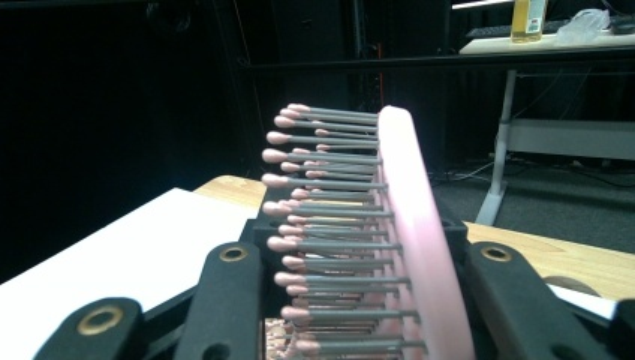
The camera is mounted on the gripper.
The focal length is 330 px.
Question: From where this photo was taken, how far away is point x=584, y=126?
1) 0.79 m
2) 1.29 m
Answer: 2

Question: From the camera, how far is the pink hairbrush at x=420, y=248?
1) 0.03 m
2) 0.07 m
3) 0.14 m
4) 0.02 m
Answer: 2

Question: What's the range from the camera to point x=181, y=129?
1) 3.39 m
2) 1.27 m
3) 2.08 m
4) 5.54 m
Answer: 2

